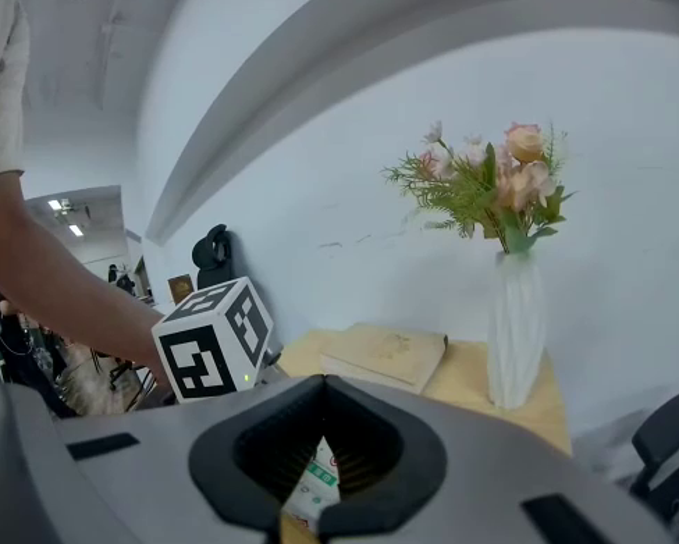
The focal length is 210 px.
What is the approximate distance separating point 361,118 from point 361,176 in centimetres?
13.5

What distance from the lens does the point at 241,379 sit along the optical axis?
0.123m

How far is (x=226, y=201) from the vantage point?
82.3 centimetres

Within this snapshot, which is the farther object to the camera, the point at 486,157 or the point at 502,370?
the point at 502,370

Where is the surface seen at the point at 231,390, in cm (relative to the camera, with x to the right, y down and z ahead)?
(-7.3, 8.0, 12.1)

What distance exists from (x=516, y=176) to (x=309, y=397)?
0.734ft

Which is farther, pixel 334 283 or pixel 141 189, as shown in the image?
pixel 141 189

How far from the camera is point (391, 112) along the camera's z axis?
0.381 metres

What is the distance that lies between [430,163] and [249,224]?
711 mm

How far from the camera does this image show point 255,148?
645 millimetres

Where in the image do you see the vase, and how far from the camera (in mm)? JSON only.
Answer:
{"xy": [515, 329], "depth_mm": 190}

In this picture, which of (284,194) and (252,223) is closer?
(284,194)

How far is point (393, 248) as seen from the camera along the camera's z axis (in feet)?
1.505

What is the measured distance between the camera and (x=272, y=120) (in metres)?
0.571

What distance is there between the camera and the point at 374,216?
0.465 m

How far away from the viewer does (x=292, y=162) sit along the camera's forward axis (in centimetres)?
56.4

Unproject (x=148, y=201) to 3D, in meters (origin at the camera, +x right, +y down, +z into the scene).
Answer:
(-1.533, -0.584, 1.287)

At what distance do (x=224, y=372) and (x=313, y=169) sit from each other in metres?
0.532
